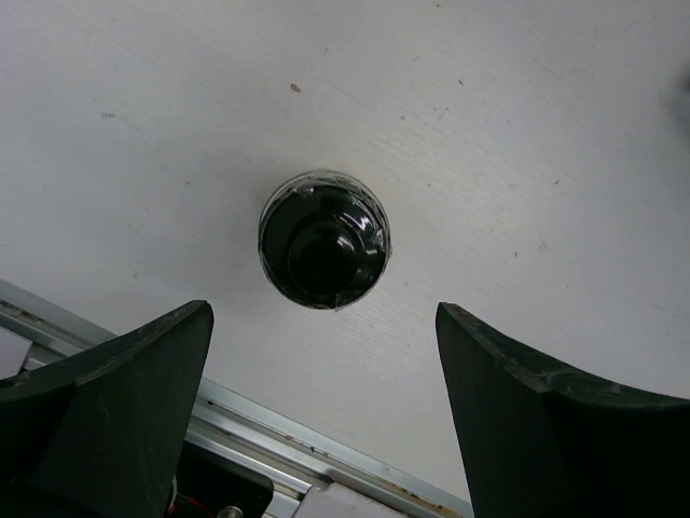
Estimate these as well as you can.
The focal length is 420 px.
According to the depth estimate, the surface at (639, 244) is 11.8 inches from the camera.
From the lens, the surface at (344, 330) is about 12.0 inches away.
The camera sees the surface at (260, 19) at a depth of 10.1 inches.
